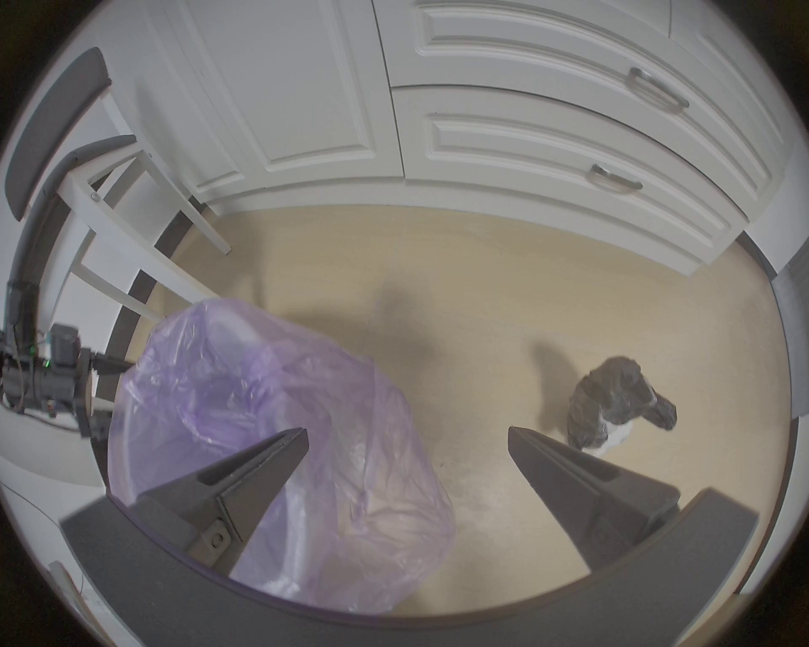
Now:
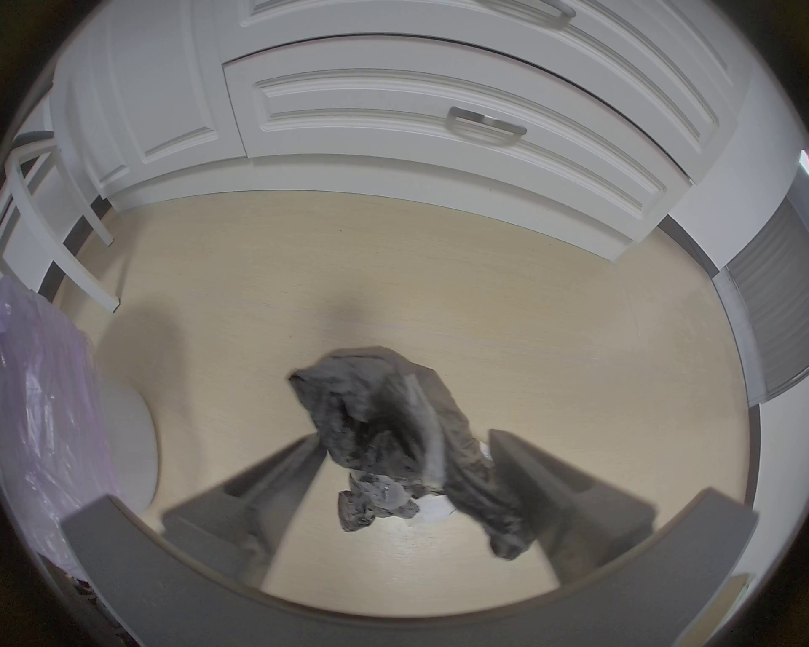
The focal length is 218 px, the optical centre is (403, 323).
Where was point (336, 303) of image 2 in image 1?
[516, 314]
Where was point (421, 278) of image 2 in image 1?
[567, 296]
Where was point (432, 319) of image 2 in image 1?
[579, 328]
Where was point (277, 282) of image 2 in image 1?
[465, 296]
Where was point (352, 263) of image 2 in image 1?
[519, 282]
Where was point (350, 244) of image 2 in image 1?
[513, 266]
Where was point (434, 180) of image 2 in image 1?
[567, 212]
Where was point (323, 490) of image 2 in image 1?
hidden
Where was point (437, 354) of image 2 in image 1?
[584, 353]
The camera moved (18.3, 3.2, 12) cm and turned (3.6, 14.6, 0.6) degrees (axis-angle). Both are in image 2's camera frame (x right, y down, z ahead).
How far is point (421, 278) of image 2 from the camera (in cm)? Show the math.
In image 1: (567, 296)
Lens distortion: too large to triangulate
Depth: about 29.4 cm
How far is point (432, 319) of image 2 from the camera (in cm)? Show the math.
In image 1: (579, 328)
Lens distortion: too large to triangulate
Depth: about 26.7 cm
